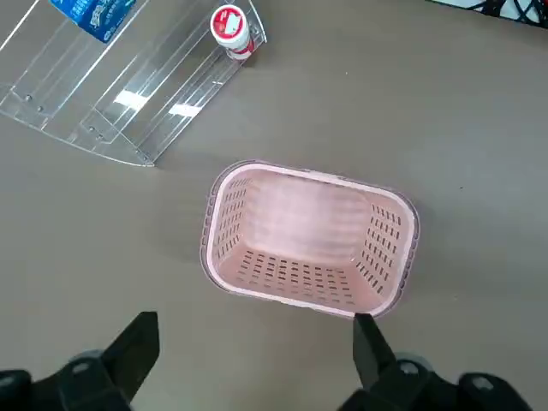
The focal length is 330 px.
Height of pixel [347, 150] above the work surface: 0 mm
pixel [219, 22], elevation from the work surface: 118 mm
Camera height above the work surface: 637 mm
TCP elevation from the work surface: 491 mm
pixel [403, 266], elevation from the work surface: 178 mm
